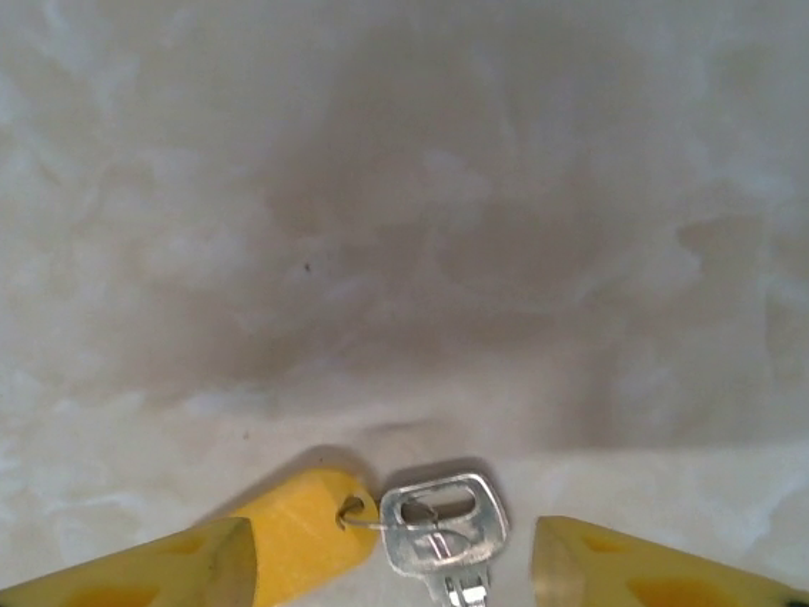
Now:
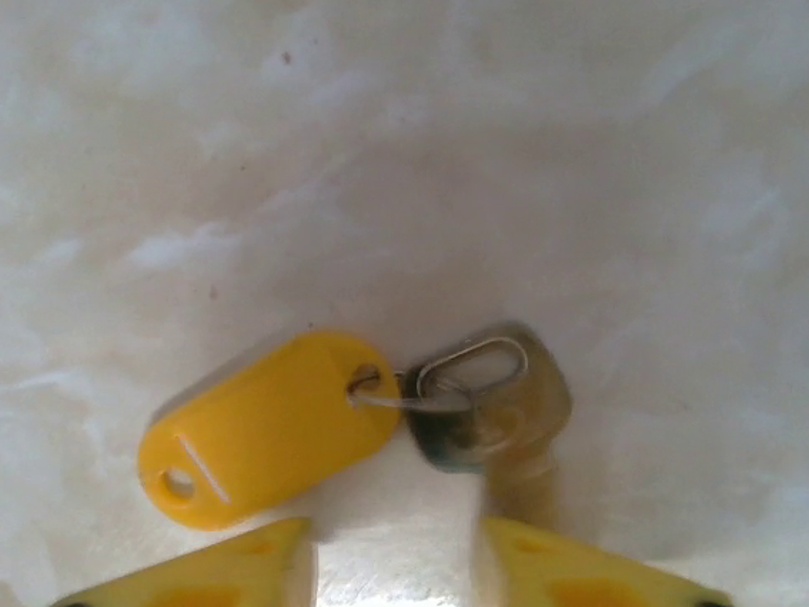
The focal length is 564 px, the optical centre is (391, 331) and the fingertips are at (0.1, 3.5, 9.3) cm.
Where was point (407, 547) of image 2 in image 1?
out of view
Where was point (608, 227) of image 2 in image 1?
[544, 392]
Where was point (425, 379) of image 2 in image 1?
[399, 505]
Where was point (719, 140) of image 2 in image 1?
[623, 331]
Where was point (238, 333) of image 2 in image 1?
[263, 465]
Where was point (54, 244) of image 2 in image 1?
[124, 395]
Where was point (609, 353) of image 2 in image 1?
[549, 485]
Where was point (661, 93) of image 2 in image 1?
[578, 299]
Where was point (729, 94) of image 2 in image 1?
[628, 301]
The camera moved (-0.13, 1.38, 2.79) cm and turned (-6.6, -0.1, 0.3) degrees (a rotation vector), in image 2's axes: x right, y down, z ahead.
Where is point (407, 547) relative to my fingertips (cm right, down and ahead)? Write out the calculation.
In image 1: out of view, so can't triangulate
Depth by eye ≈ 9.6 cm
Right of the camera = (x − centre x) × depth ÷ focal length = (407 − 391) × 9.6 ÷ 564 = 0.3 cm
Down from the camera = (y − centre y) × depth ÷ focal length = (547 − 331) × 9.6 ÷ 564 = 3.7 cm
From the fingertips = (right, down, depth) − fingertips = (0.3, 3.7, 9.6) − (0.1, 3.5, 9.3) = (0.2, 0.2, 0.3) cm
Would the fingertips close on that exact spot? yes
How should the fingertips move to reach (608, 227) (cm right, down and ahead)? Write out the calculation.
In image 1: (544, 392)
Lens distortion: small
Corrected for the turn = (544, 392) rotated by (6.6, 0.1, -0.3) degrees = (544, 326)
Parallax in y = 326 − 227 = 99 px
Pixels from centre = 326 − 331 = -5 px
Depth = (focal length × move down − pixels from centre × move ahead) ÷ parallax = (564 × 1.38 − (-5) × 2.79) ÷ 99 = (778.32 − (-13.95)) ÷ 99 = 792.27 ÷ 99 = 8.0 cm
Right of the camera = (x − centre x) × depth ÷ focal length = (608 − 391) × 8.0 ÷ 564 = 3.1 cm
Down from the camera = (y − centre y) × depth ÷ focal length = (227 − 331) × 8.0 ÷ 564 = -1.5 cm
From the fingertips = (right, down, depth) − fingertips = (3.1, -1.5, 8.0) − (0.1, 3.5, 9.3) = (3.0, -5.0, -1.3) cm
Would the fingertips close on that exact spot? no
